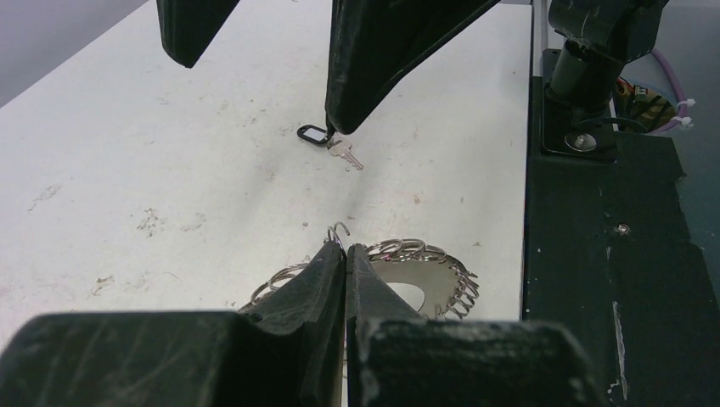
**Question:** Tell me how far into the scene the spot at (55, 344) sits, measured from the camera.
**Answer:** 3.2 cm

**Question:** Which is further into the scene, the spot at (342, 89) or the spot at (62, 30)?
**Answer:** the spot at (62, 30)

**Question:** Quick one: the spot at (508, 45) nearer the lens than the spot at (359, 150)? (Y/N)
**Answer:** N

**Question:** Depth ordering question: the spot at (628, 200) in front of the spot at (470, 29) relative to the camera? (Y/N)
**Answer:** Y

